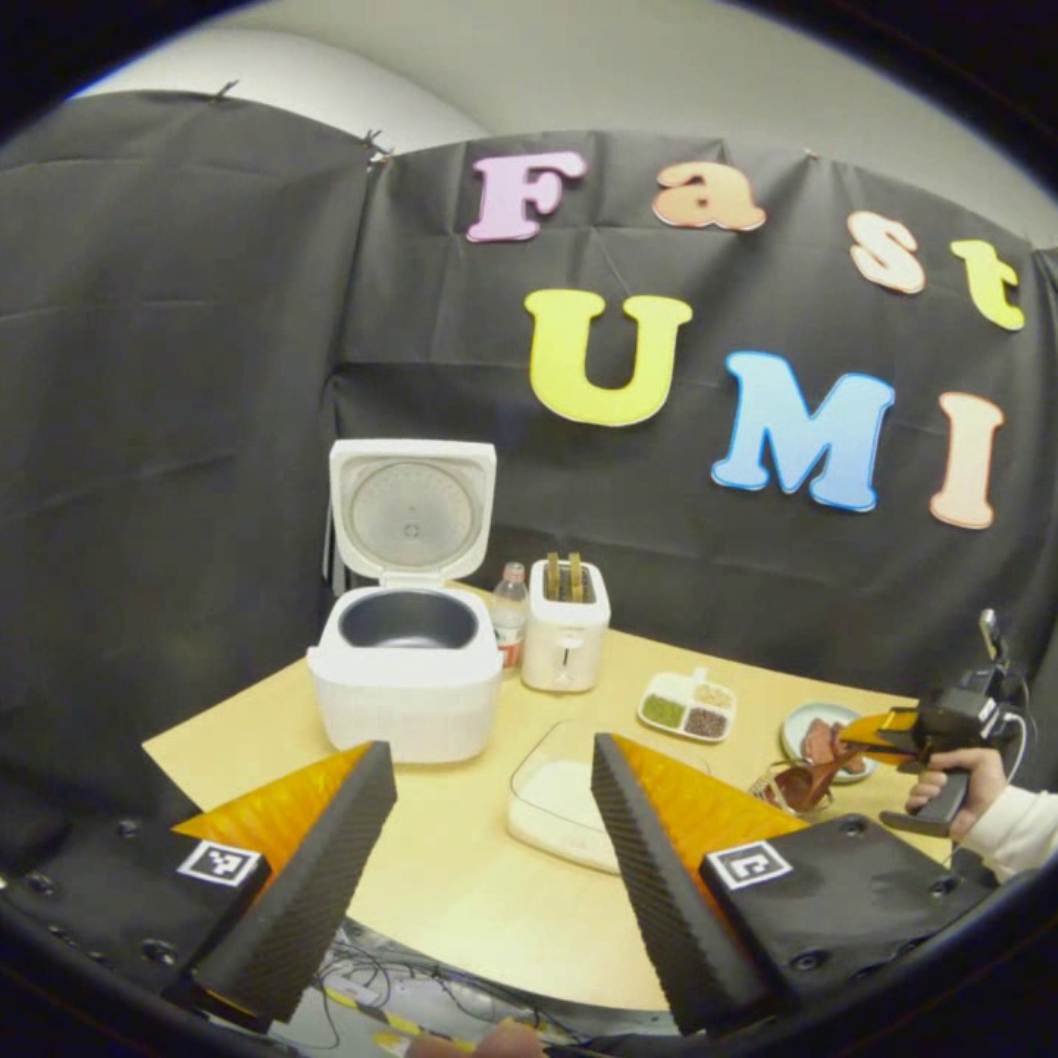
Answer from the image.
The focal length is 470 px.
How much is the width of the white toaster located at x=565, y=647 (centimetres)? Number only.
13.7
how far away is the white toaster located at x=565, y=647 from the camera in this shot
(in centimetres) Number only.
75.6
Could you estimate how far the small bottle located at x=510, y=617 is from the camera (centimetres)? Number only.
79.4
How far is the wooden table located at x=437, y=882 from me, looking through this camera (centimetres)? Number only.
40.4
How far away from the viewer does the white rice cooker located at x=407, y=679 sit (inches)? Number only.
21.0
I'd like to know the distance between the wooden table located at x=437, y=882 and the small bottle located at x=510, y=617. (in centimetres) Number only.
50.2
